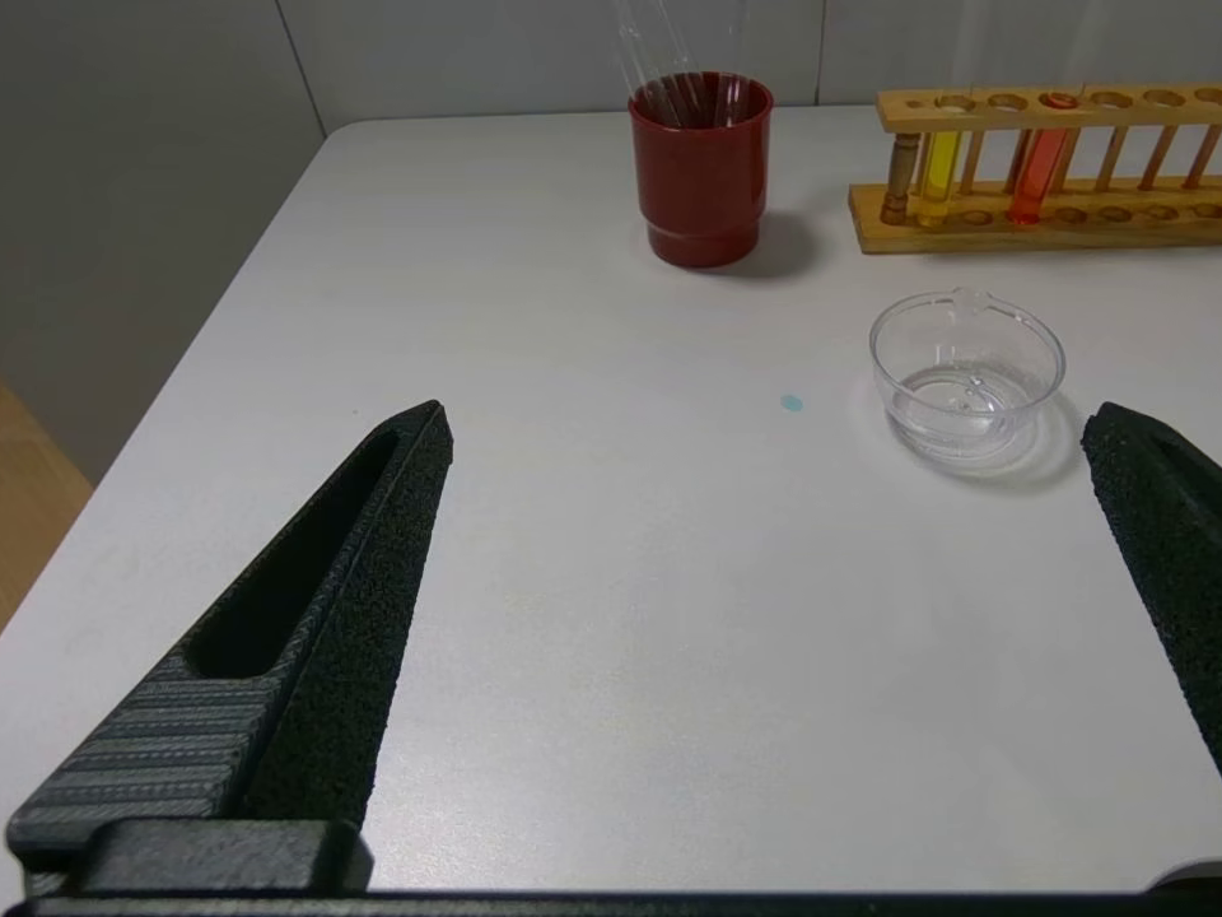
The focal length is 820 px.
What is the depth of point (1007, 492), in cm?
37.1
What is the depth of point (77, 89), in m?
0.644
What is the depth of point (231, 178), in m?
0.704
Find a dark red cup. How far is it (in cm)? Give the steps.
Position in the image: (700, 163)
Opposite edges: (637, 181), (766, 170)
Size in pixels = sqrt((766 - 637)^2 + (181 - 170)^2) = 129 px
Physical size ≈ 7.3 cm
Depth = focal length * physical size / size in pixels = 820 * 7.3 / 129 = 46.4 cm
